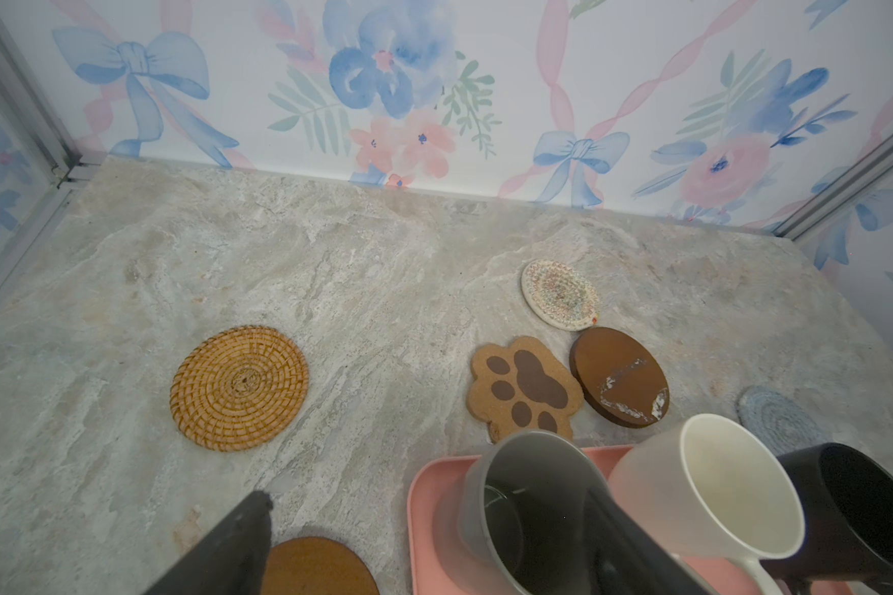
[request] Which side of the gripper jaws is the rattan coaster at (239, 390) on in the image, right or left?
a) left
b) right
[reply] a
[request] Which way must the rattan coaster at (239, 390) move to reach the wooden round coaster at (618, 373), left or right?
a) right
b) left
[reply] a
